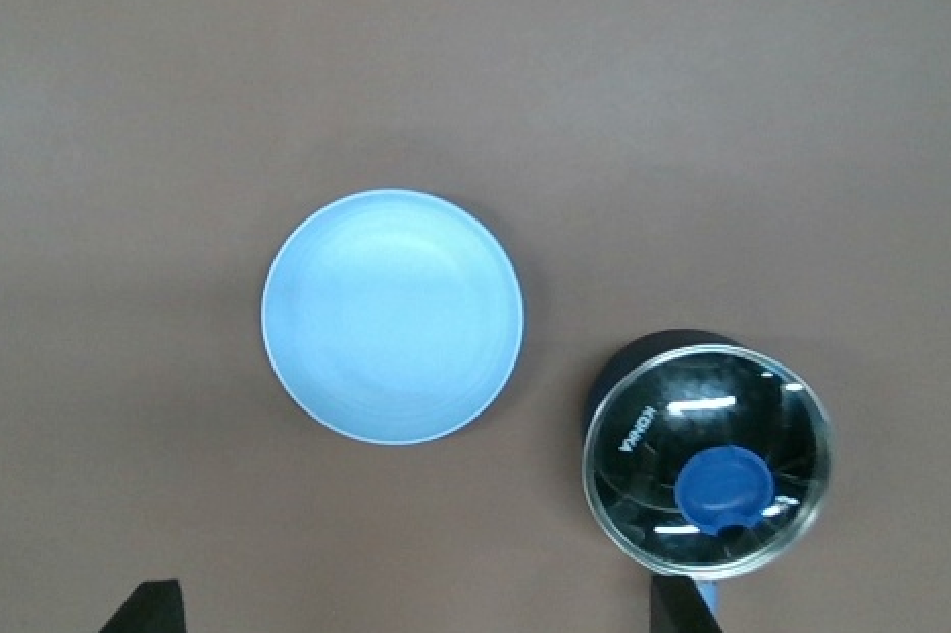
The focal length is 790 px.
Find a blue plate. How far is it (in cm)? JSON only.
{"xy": [390, 305], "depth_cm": 62.2}
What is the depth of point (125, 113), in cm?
61.0
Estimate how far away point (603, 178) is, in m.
0.602
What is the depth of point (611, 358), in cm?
62.4
